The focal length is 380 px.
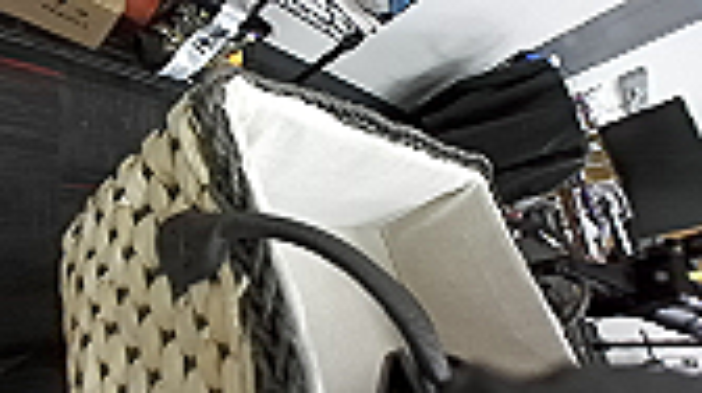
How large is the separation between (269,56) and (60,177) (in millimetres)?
847

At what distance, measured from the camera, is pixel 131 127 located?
1.038m

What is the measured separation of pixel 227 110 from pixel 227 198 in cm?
4.3

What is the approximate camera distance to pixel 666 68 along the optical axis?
6.753 feet

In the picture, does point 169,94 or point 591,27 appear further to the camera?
point 591,27

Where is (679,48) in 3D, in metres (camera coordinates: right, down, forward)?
(1.720, -0.821, 1.924)

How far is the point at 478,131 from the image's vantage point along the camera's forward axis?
1528mm

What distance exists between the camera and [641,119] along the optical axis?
1819 millimetres

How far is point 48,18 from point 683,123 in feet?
7.629

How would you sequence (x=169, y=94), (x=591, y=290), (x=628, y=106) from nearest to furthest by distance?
(x=591, y=290), (x=169, y=94), (x=628, y=106)

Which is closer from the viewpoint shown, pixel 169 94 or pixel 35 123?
pixel 35 123

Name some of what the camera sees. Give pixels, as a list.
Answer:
- basket [315, 232]

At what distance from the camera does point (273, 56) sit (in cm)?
145.7

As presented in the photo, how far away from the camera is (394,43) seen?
154.4 centimetres

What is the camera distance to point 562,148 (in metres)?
1.343

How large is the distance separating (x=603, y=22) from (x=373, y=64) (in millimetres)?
1075

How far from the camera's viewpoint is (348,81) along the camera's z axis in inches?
69.69

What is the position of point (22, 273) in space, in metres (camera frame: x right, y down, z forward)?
(-0.670, 0.139, 0.771)
